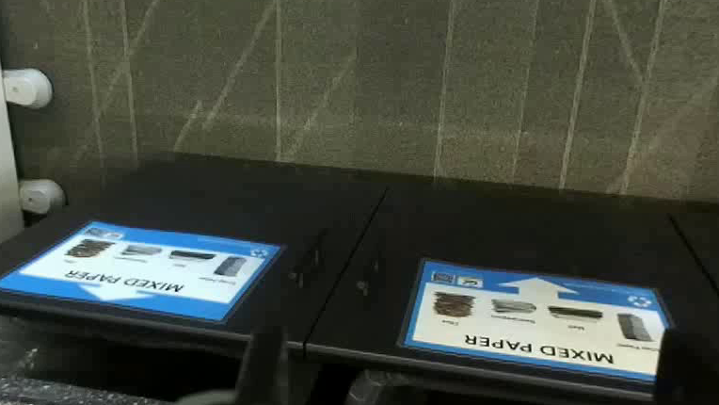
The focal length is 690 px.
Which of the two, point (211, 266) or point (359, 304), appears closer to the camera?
point (359, 304)

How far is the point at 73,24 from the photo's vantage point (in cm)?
136.0

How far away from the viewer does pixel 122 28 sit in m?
1.34

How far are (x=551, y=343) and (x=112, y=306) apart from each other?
1.538 ft

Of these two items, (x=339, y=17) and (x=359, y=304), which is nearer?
(x=359, y=304)

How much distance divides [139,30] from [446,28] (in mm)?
582

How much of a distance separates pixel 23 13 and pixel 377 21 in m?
0.70

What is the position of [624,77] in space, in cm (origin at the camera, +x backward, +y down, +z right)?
(-119.5, -20.9, 44.6)

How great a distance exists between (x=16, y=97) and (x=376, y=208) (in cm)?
79.5

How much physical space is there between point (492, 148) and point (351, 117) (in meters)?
0.27

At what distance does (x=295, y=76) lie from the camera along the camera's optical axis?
1.31 meters

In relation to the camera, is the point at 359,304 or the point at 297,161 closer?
the point at 359,304

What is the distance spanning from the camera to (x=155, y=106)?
4.522ft

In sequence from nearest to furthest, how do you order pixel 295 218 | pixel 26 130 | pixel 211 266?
1. pixel 211 266
2. pixel 295 218
3. pixel 26 130

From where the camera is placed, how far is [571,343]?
71.0 centimetres

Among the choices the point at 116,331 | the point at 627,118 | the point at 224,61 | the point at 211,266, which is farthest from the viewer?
the point at 224,61

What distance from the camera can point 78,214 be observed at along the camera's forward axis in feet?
3.28

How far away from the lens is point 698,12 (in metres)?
1.15

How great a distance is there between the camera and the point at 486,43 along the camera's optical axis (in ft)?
4.01

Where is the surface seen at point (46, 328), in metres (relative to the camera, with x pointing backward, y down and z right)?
(-0.742, 0.138, -0.344)

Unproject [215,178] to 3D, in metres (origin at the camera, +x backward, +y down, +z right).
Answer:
(-1.212, -0.041, -0.254)

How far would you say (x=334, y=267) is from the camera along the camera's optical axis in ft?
2.83

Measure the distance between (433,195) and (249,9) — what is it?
1.588ft
